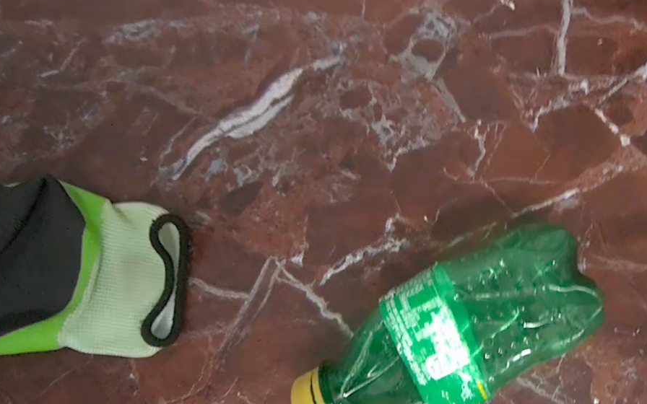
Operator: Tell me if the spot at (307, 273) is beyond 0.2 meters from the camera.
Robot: yes
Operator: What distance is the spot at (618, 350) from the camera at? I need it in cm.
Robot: Somewhere near 23.2 centimeters.
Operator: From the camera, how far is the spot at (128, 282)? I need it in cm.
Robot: Maybe 32.1 centimeters.
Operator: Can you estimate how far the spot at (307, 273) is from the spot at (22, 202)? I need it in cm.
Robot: Around 16.5 centimeters.
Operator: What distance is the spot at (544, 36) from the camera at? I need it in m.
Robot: Depth: 0.283 meters.
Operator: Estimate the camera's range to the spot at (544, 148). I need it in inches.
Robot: Roughly 10.5 inches from the viewpoint.
